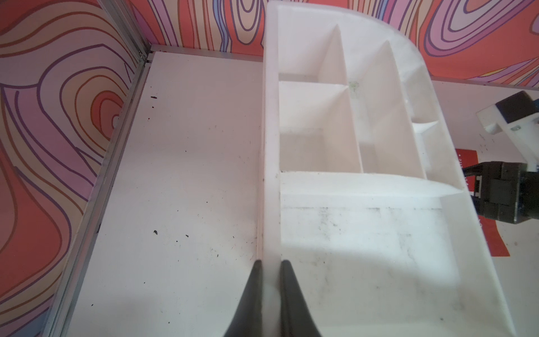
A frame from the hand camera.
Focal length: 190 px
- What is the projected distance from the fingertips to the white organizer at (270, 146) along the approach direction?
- 38 millimetres.
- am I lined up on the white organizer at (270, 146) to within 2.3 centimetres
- No.
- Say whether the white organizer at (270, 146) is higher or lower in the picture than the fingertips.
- Higher.
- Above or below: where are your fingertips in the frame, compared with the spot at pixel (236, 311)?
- Above.
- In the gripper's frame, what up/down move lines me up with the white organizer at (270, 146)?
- Up by 49 millimetres.
